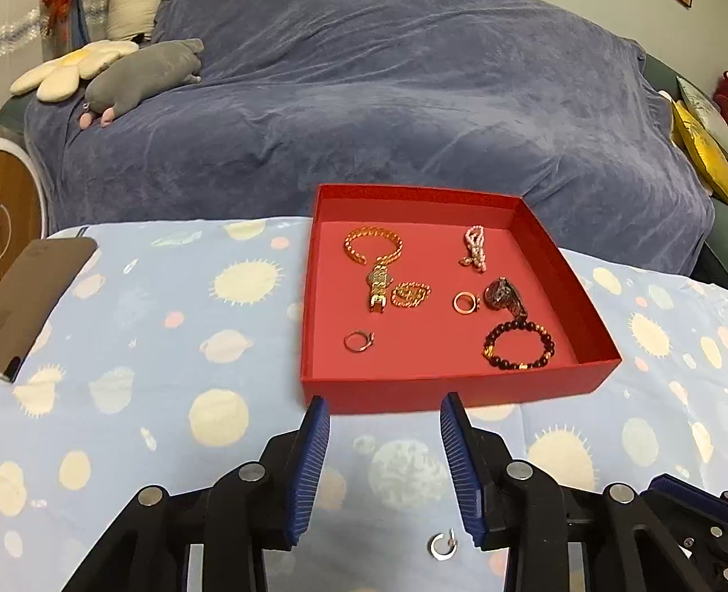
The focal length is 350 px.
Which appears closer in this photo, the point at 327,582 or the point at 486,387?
the point at 327,582

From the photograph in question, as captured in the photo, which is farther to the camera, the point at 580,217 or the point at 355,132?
the point at 580,217

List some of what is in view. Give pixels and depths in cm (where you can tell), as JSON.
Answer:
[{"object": "brown card", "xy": [25, 307]}, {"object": "blue-covered sofa", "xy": [384, 97], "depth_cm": 79.2}, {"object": "dark bead bracelet", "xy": [520, 344]}, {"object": "gold chain", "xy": [411, 295]}, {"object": "small ring", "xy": [359, 342]}, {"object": "gold ring", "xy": [465, 302]}]

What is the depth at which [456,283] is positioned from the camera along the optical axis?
33.6 centimetres

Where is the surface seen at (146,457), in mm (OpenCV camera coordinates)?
(-156, 109, 193)

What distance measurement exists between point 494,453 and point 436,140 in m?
0.753

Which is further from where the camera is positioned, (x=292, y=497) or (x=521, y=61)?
(x=521, y=61)

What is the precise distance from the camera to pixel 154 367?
0.245 meters

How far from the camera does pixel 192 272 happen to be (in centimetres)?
32.2

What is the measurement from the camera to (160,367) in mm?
245

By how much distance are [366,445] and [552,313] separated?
22.5cm

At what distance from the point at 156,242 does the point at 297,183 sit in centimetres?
46.7

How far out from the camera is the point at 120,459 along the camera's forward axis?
188 millimetres

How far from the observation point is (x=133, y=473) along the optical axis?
0.598 ft

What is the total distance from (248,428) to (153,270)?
211 mm

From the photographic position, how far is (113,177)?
732mm

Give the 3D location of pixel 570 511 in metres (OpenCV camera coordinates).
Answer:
(0.048, 0.050, 0.060)

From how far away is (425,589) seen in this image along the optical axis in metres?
0.150
